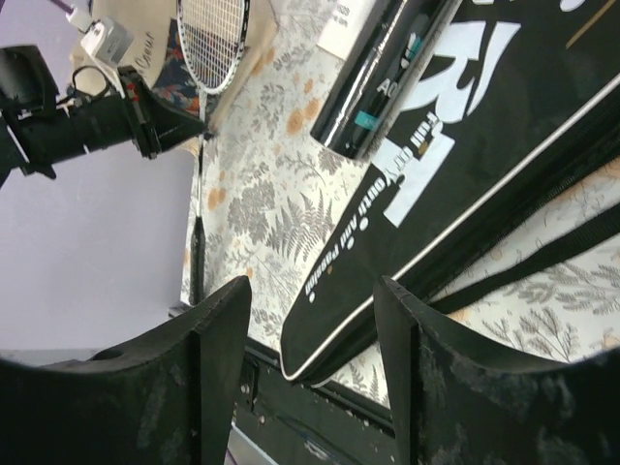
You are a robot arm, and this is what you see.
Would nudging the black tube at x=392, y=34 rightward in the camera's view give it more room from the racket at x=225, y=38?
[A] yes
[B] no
A
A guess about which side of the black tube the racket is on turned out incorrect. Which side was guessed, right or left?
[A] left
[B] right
B
